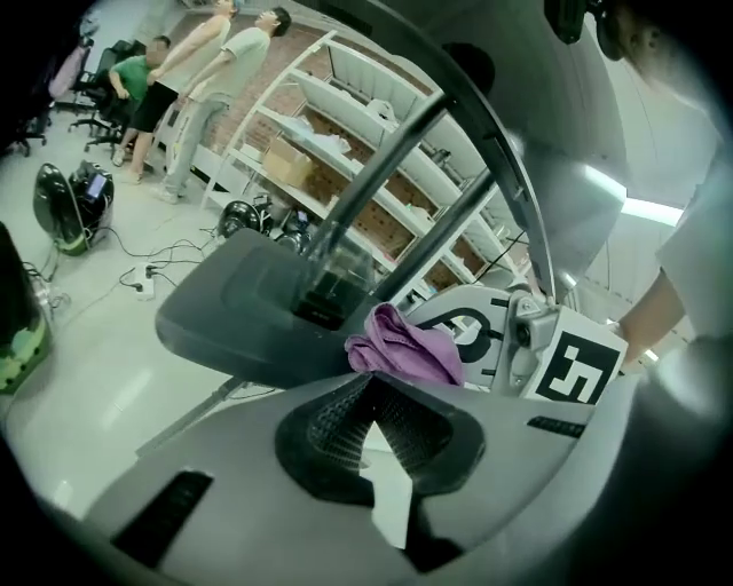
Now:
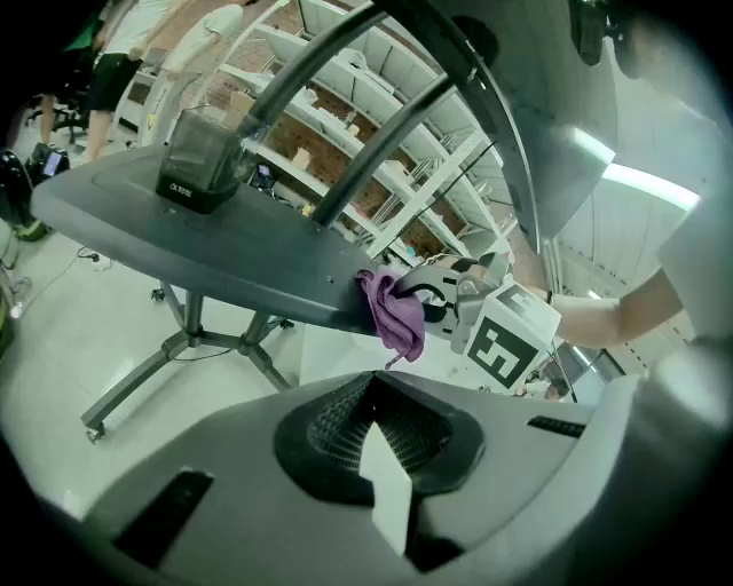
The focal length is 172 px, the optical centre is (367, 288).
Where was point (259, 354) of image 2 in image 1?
hidden
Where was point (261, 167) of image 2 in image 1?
[300, 213]
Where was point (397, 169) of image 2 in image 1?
[421, 216]
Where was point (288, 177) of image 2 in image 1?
[318, 219]
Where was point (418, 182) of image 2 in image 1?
[438, 224]
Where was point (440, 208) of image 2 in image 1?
[460, 249]
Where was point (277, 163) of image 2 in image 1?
[313, 209]
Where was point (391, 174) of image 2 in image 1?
[415, 220]
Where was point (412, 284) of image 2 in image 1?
moved
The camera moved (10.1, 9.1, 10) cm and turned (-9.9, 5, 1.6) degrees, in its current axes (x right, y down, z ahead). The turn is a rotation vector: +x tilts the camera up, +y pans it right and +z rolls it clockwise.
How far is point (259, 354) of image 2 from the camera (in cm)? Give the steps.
Same point in image 1: hidden, so can't triangulate
Depth by eye ~ 53.5 cm
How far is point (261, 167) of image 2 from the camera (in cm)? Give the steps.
Same point in image 1: (300, 213)
Lens distortion: too large to triangulate
Depth by eye ~ 92.3 cm
